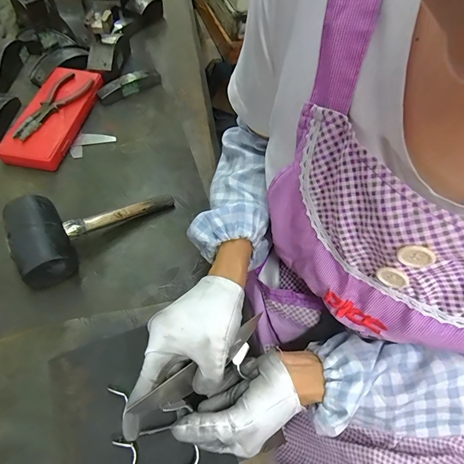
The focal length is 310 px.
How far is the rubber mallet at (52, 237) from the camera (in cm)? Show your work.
Opposite edges: (5, 206), (172, 207)
Actual span ≈ 24.4 cm
Span in pixels = √((172 - 5)² + (207 - 206)²) = 167 px
Depth = focal length · actual span / span in pixels = 310 · 24.4 / 167 = 45.3 cm
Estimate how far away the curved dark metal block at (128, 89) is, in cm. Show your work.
Opposite edges: (97, 97), (158, 73)
Actual span ≈ 13.6 cm
Span in pixels = √((158 - 97)² + (97 - 73)²) = 66 px
Depth = focal length · actual span / span in pixels = 310 · 13.6 / 66 = 63.9 cm
